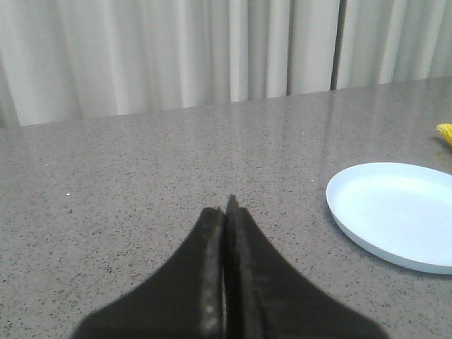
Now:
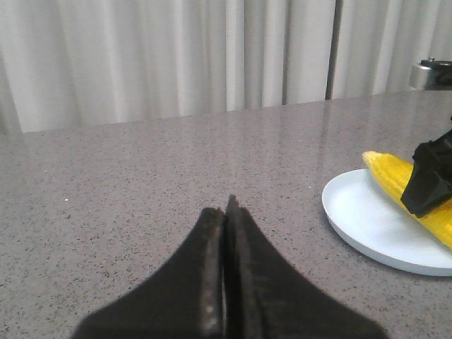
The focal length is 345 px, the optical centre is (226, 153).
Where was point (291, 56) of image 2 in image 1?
[294, 46]
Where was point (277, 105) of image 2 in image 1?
[280, 96]
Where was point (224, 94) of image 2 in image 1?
[226, 86]
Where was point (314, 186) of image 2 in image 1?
[317, 180]
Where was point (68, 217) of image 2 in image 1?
[70, 211]
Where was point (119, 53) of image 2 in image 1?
[119, 44]
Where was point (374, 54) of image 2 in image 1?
[379, 43]
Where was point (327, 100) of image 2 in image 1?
[331, 91]
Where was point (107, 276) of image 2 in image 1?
[110, 271]
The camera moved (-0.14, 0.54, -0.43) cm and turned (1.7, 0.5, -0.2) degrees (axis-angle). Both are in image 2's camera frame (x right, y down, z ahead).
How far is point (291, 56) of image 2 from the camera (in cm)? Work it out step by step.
Same point in image 1: (294, 46)
Lens distortion: small
Corrected for the turn = (294, 46) rotated by (-1.7, -0.5, 0.2) degrees = (291, 58)
Shift in y = 58 − 56 = 2 px, too small to triangulate
Depth by eye ≈ 77.5 cm
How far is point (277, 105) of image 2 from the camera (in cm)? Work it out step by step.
Same point in image 1: (280, 96)
Lens distortion: small
Corrected for the turn = (280, 96) rotated by (-1.7, -0.5, 0.2) degrees = (277, 107)
Shift in y = 107 − 105 = 2 px, too small to triangulate
Depth by eye ≈ 80.0 cm
